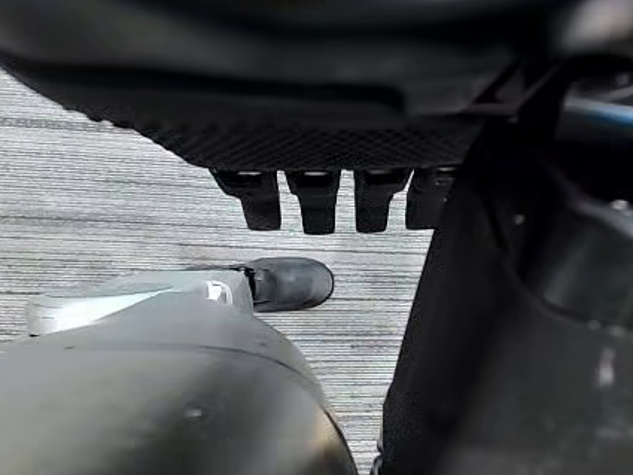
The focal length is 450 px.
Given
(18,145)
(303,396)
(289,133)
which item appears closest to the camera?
(289,133)

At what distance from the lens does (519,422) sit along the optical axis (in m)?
0.05

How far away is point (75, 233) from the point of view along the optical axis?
573 mm

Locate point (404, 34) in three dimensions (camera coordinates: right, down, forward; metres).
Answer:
(0.009, -0.021, 0.050)

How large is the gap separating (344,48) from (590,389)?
4.6cm

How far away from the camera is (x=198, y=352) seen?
0.12 m

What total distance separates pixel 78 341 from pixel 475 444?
113 millimetres

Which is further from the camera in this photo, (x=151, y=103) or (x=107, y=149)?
(x=107, y=149)

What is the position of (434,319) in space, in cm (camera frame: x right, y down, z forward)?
(1.6, 1.1, 6.1)

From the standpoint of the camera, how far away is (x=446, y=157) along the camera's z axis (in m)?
0.07

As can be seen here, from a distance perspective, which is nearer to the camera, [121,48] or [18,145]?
[121,48]

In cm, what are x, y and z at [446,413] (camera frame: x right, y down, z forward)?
(1.7, 2.3, 5.7)

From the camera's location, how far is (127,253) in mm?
576

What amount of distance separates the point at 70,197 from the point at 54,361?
52.3 cm

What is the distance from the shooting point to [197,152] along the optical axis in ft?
0.28

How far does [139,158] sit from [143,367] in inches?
20.73

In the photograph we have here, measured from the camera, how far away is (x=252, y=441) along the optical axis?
87 mm

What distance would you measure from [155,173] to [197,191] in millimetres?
53

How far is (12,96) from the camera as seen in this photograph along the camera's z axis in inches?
22.97

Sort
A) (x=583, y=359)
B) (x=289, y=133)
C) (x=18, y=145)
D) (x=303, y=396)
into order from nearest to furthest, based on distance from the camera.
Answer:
1. (x=583, y=359)
2. (x=289, y=133)
3. (x=303, y=396)
4. (x=18, y=145)

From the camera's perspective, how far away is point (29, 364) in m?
0.11

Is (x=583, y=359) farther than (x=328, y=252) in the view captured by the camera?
No

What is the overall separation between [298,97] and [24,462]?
7.7cm
